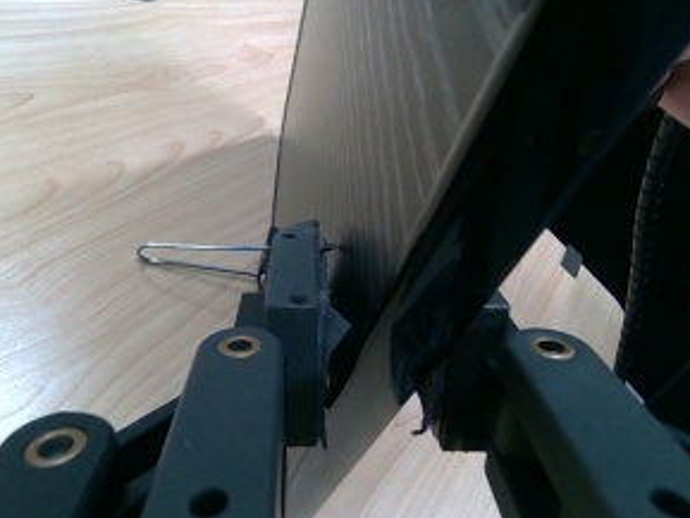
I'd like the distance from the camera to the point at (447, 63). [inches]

I'd say 2.6 in.

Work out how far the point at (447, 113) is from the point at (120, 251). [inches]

Roughly 9.5 in.

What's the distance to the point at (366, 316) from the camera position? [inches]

Looks like 3.4 in.

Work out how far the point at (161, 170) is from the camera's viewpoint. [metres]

Somewhere near 0.313 m.

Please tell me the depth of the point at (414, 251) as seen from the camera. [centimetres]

7.0 cm from the camera.

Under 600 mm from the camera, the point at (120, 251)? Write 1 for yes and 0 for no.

1

